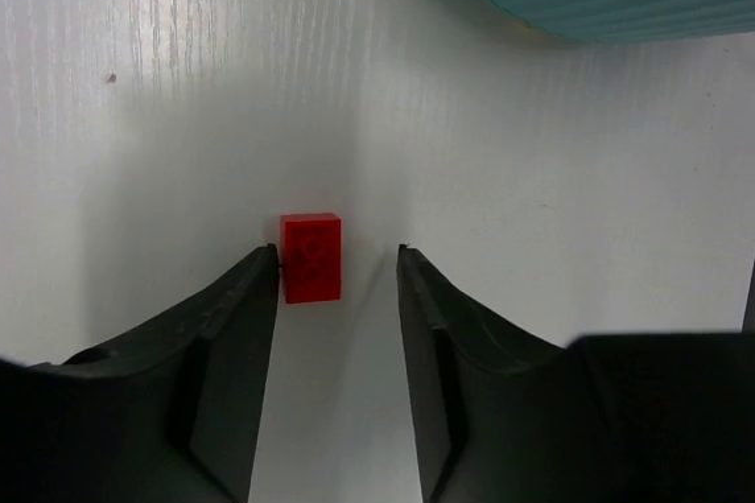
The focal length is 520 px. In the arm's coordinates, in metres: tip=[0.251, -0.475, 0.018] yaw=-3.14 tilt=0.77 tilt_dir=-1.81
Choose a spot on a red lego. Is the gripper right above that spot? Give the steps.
Red lego: pixel (310, 238)
Spot straight below the gripper: (335, 260)
Offset right in the image ≈ -0.007 m
Offset up in the image ≈ 0.007 m
Image right, in the arm's axes = (cos(yaw), sin(yaw)) = (cos(-3.14), sin(-3.14)) = (-1.000, -0.002)
Image up, in the arm's axes = (-sin(yaw), cos(yaw)) = (0.002, -1.000)
Move = offset right · image right + offset up · image up = -0.007 · (-1.000, -0.002) + 0.007 · (0.002, -1.000) = (0.007, -0.007) m
Goal = tip + move = (0.251, -0.475) + (0.007, -0.007) = (0.258, -0.482) m
Distance to move = √(0.007² + (-0.007)²) = 0.010 m
Lined up (within 0.02 m)? 0.010 < 0.02, so yes
